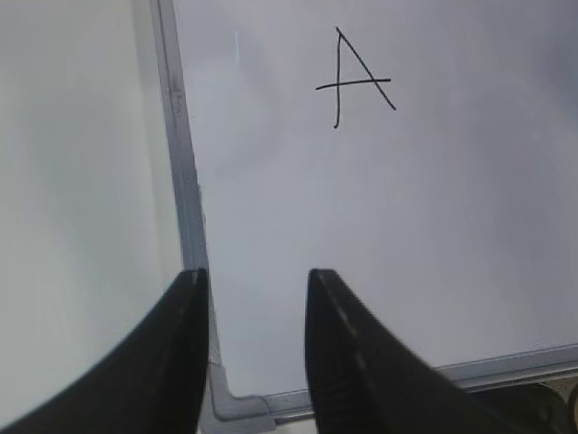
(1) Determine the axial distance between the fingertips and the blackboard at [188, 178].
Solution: Approximately 24.8 centimeters.
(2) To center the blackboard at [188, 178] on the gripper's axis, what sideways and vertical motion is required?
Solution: Shift 5.0 centimeters to the left and 6.2 centimeters down.
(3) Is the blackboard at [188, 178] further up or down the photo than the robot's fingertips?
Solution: The blackboard at [188, 178] is further up in the photo.
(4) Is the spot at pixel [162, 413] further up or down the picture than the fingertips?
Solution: The spot at pixel [162, 413] is further down in the picture.
